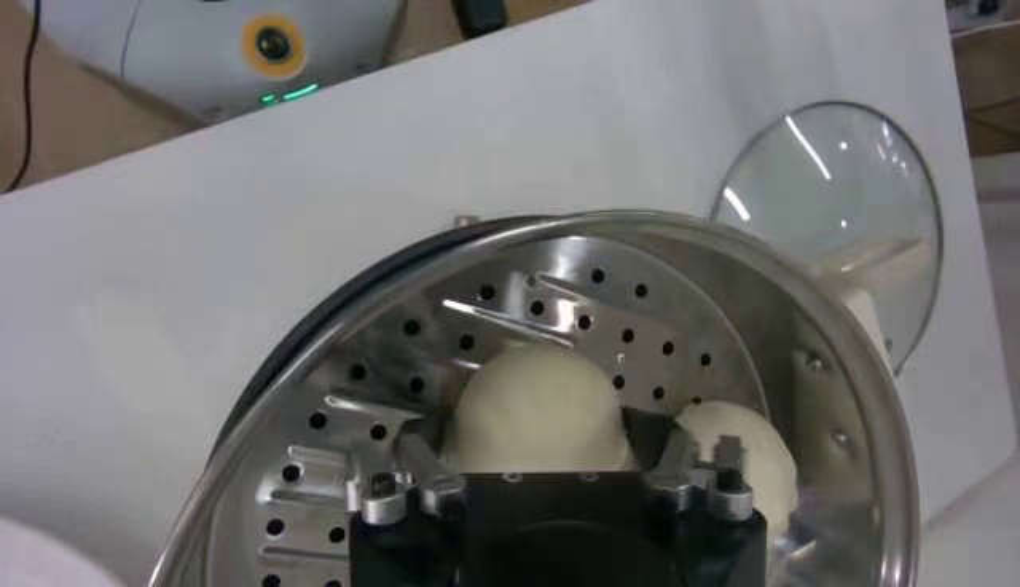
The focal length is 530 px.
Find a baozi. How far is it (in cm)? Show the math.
Pixel: (537, 413)
Opposite edges: (455, 409), (620, 406)
Size in the image = sqrt((620 - 455)^2 + (409 - 406)^2) = 165 px
Physical size: about 7.4 cm
Distance from the camera = focal length * physical size / size in the image = 530 * 7.4 / 165 = 23.8 cm
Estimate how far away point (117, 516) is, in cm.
32.2
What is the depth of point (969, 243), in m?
0.551
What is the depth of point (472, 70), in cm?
36.9
